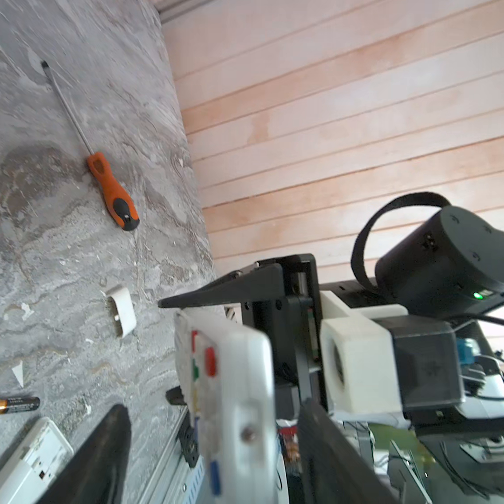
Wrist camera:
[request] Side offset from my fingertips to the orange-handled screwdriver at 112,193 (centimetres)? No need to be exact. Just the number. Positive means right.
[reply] -12
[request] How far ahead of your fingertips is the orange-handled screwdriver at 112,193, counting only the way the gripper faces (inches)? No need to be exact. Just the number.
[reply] 12
